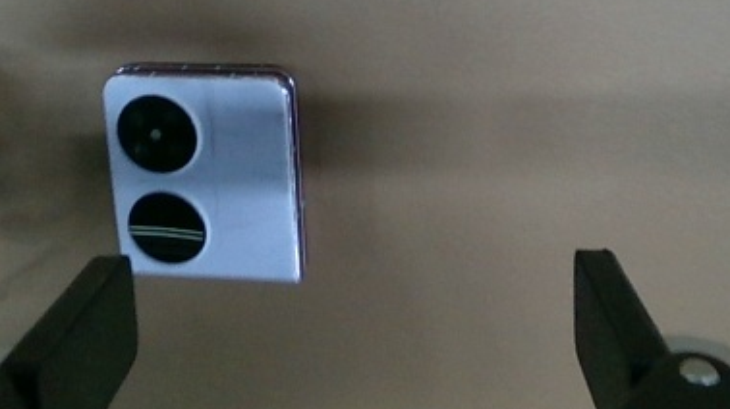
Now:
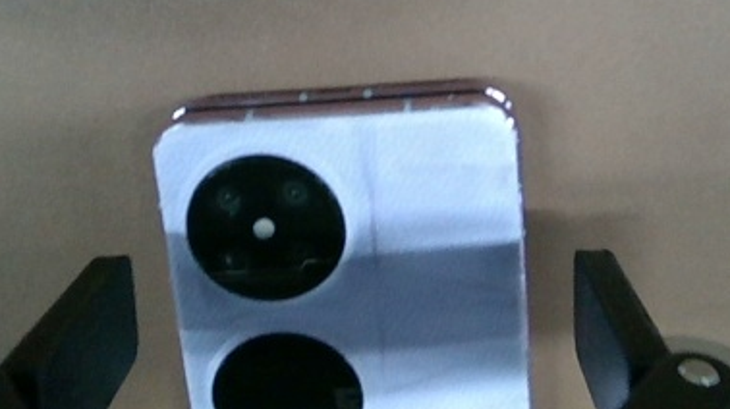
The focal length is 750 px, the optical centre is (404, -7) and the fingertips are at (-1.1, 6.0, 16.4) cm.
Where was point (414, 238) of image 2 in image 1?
[233, 146]
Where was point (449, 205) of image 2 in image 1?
[251, 131]
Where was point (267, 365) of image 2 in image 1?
[157, 209]
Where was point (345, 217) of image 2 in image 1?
[197, 132]
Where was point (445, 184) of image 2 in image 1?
[249, 119]
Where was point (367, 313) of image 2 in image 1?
[209, 185]
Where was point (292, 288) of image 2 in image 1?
[170, 167]
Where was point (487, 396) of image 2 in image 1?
[274, 238]
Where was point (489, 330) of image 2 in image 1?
[274, 200]
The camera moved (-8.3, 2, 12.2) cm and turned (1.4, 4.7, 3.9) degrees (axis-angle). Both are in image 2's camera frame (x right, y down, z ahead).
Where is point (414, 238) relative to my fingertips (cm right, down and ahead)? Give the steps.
In image 1: (233, 146)
Lens distortion: small
Without the rotation = (233, 146) rotated by (-1.4, -4.7, -3.9) degrees = (178, 183)
Shift in x = 178 - 414 = -236 px
Pixels from centre = 178 - 404 = -226 px
Depth = (focal length * move right - pixels from centre * move ahead) / shift = (750 * (-8.3) - (-226) * 12.2) / (-236) = (-6225 - (-2757.2)) / (-236) = -3467.8 / (-236) = 14.7 cm
Right of the camera = (x - centre x) * depth / focal length = (414 - 404) * 14.7 / 750 = 0.2 cm
Down from the camera = (y - centre y) * depth / focal length = (238 - (-7)) * 14.7 / 750 = 4.8 cm
Offset = (right, down, depth) - fingertips = (0.2, 4.8, 14.7) - (-1.1, 6.0, 16.4) = (1.3, -1.2, -1.7) cm
Between the fingers? maybe
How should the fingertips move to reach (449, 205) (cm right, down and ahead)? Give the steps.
In image 1: (251, 131)
Lens distortion: small
Without the rotation = (251, 131) rotated by (-1.4, -4.7, -3.9) degrees = (195, 165)
Shift in x = 195 - 449 = -254 px
Pixels from centre = 195 - 404 = -209 px
Depth = (focal length * move right - pixels from centre * move ahead) / shift = (750 * (-8.3) - (-209) * 12.2) / (-254) = (-6225 - (-2549.8)) / (-254) = -3675.2 / (-254) = 14.5 cm
Right of the camera = (x - centre x) * depth / focal length = (449 - 404) * 14.5 / 750 = 0.9 cm
Down from the camera = (y - centre y) * depth / focal length = (205 - (-7)) * 14.5 / 750 = 4.1 cm
Offset = (right, down, depth) - fingertips = (0.9, 4.1, 14.5) - (-1.1, 6.0, 16.4) = (2.0, -1.9, -1.9) cm
Between the fingers? no
